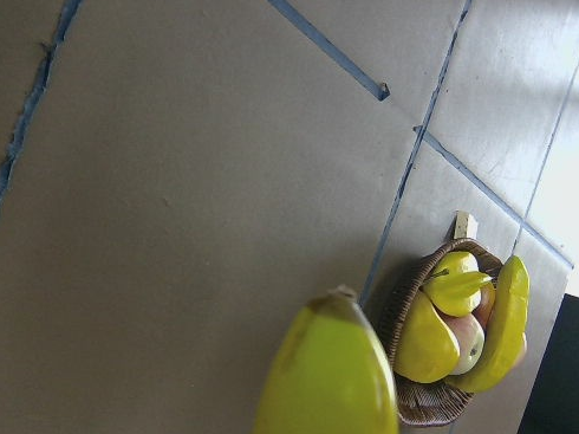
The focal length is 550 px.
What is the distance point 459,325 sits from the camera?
0.627m

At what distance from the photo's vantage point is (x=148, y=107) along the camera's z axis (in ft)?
1.106

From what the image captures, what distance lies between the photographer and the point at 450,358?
1.918ft

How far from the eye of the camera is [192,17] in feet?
1.133

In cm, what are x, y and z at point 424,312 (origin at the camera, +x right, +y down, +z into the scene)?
(14.3, 10.1, 59.1)

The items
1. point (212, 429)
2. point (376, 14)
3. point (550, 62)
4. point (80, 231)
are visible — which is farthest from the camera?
point (550, 62)

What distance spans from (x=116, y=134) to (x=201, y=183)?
0.077 meters

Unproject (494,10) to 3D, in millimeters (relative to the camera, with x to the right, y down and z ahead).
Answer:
(240, -243, 655)

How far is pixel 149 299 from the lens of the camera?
374 millimetres

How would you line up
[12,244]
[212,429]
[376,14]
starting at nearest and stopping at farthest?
[12,244], [212,429], [376,14]

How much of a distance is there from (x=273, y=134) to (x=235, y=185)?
0.171ft

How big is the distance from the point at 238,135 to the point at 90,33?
131mm

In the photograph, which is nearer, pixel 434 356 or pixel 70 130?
pixel 70 130

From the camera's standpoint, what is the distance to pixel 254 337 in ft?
1.534

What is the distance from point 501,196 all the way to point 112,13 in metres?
0.653

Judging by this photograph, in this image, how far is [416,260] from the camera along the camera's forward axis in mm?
659

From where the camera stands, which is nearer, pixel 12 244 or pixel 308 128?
pixel 12 244

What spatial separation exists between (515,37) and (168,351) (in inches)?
23.41

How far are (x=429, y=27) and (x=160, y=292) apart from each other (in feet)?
1.246

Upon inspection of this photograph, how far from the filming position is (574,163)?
104.7 cm

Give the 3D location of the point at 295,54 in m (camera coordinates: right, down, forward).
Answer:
(0.005, -0.125, 0.425)

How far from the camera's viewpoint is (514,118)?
2.554ft

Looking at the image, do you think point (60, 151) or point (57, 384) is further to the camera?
point (57, 384)
